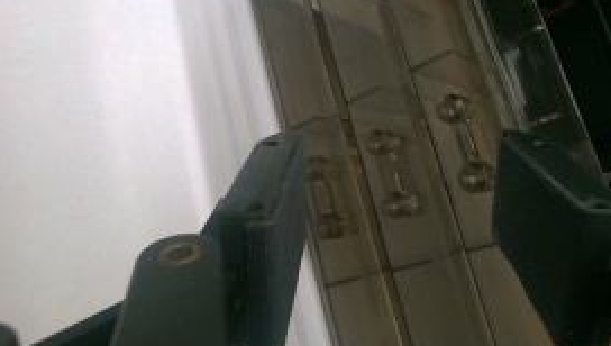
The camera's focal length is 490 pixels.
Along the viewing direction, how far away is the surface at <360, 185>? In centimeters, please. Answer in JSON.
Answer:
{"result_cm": 20.0}
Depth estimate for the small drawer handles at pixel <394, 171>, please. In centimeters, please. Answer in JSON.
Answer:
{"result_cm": 19.0}
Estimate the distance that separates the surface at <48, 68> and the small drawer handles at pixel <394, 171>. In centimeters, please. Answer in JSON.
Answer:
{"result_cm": 12.4}
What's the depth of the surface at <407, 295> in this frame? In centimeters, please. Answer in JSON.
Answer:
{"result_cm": 18.7}
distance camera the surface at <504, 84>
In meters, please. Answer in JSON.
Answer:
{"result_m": 0.162}
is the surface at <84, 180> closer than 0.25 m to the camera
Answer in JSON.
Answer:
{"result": true}
